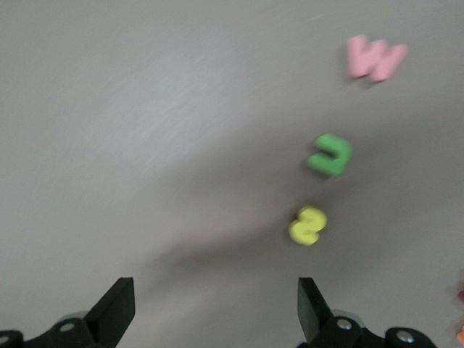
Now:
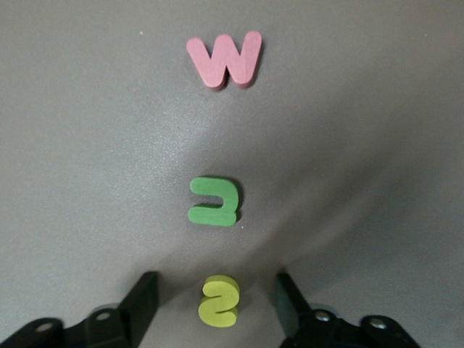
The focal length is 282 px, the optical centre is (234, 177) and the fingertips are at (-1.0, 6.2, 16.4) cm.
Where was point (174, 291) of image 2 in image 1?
[275, 211]
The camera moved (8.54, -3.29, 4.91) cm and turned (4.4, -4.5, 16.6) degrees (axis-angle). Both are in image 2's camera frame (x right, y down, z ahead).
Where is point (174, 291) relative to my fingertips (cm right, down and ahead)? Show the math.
Same point in image 1: (275, 211)
Lens distortion: small
Corrected for the turn = (275, 211) rotated by (-4.4, 4.5, -16.6) degrees = (310, 217)
Parallax in x = 310 − 174 = 136 px
Pixels from centre = 310 − 234 = 76 px
Depth = (focal length × move right − pixels from centre × move ahead) / parallax = (282 × 8.54 − 76 × 4.91) / 136 = (2408.28 − 373.16) / 136 = 2035.12 / 136 = 15.0 cm
Right of the camera = (x − centre x) × depth / focal length = (174 − 234) × 15.0 / 282 = -3.2 cm
Down from the camera = (y − centre y) × depth / focal length = (291 − 177) × 15.0 / 282 = 6.1 cm
From the fingertips = (right, down, depth) − fingertips = (-3.2, 6.1, 15.0) − (-1.0, 6.2, 16.4) = (-2.2, -0.1, -1.4) cm
If I closed now, would that point be between the fingertips? maybe
